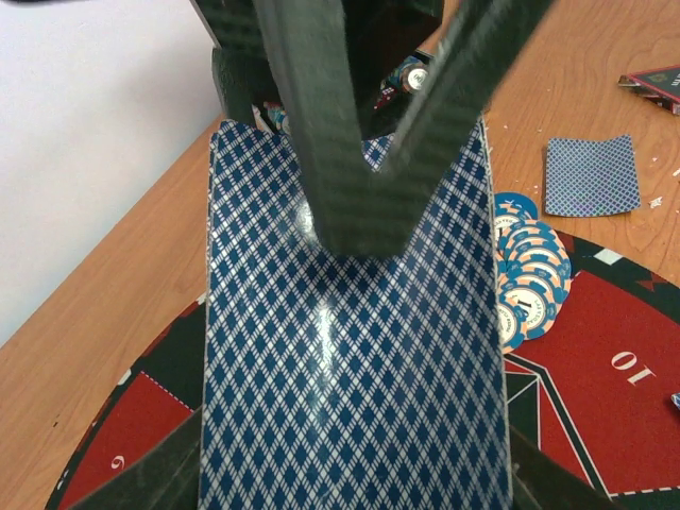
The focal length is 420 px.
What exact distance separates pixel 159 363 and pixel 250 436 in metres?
0.337

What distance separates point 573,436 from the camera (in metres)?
0.222

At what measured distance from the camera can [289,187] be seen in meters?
0.078

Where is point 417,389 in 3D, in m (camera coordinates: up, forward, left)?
(-0.021, 0.067, -0.013)

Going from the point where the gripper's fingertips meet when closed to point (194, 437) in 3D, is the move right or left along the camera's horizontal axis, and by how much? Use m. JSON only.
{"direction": "left", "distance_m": 0.024}

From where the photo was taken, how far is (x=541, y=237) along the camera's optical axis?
0.291 meters

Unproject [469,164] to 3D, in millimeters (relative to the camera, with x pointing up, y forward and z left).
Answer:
(18, 79, -25)

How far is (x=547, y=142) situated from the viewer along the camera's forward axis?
0.368 m

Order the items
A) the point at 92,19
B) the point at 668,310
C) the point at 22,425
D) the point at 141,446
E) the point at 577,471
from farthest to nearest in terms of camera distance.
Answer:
the point at 92,19 > the point at 22,425 > the point at 141,446 > the point at 668,310 > the point at 577,471

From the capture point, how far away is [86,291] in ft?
1.587

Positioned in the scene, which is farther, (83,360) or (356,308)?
(83,360)

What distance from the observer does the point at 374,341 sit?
0.071 m

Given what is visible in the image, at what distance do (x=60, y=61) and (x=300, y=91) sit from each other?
567mm

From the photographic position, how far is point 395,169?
2.77 inches

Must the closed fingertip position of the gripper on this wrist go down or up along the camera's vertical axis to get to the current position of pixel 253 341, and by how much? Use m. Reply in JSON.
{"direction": "up", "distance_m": 0.020}

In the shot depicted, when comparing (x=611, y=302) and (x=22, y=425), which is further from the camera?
(x=22, y=425)

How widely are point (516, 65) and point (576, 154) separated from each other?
0.172 m

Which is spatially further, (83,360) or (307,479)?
(83,360)

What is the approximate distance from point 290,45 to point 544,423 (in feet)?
0.799

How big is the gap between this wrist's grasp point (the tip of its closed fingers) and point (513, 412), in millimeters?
186

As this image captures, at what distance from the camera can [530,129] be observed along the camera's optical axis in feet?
1.269

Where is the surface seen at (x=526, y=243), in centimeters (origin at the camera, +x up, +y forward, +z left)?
(0.9, 29.1, -13.3)

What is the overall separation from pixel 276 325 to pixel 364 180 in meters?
0.029

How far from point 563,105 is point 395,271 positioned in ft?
1.323

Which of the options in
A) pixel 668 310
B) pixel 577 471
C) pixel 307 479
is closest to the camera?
pixel 307 479

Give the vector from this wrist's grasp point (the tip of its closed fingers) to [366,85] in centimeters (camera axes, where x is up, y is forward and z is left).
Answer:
(10.5, 7.6, -1.1)

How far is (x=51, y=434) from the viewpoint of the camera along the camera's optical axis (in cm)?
36.1
